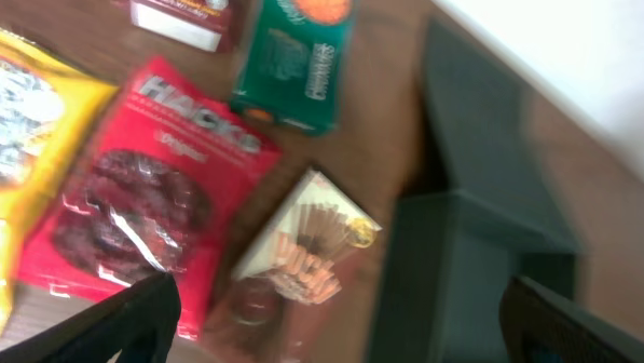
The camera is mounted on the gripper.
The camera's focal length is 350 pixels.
Turn the image a quarter turn anticlockwise: which of the red snack packet at <177, 164> or the yellow packet at <48, 98> is then nearer the right-hand edge?
a) the red snack packet b) the yellow packet
a
Shifting my gaze from the yellow packet at <48, 98> to the red snack packet at <177, 164> in this shot, do my eyes move left or right?
a) left b) right
b
If someone blew on the red snack packet at <177, 164> from the side facing away from the middle of the photo, which way would it drift in the image, left or right?
a) left b) right
b
After mirroring the image top-to-bottom, which would appear higher, the red snack packet at <177, 164> or the yellow packet at <48, 98>?
a) the yellow packet b) the red snack packet
b
